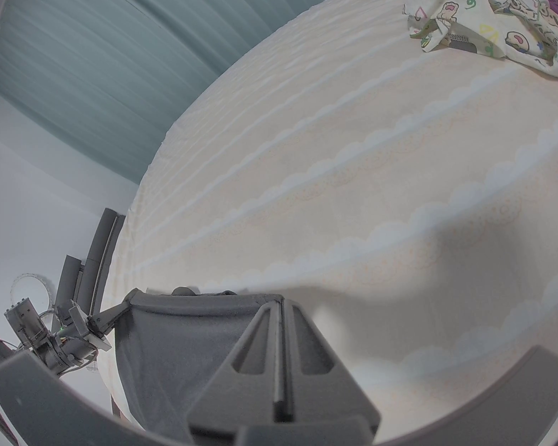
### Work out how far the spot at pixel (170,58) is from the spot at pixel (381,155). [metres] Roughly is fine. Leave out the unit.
1.59

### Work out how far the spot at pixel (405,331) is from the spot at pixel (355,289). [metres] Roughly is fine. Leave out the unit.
0.04

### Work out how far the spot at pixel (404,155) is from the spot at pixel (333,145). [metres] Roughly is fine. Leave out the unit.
0.06

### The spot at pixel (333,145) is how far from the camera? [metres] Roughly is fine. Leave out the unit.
0.16

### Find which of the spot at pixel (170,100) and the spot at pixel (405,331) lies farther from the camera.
spot at pixel (170,100)

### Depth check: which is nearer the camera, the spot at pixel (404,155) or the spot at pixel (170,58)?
spot at pixel (404,155)

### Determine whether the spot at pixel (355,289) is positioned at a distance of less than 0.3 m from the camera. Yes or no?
yes

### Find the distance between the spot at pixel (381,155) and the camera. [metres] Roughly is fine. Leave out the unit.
0.12

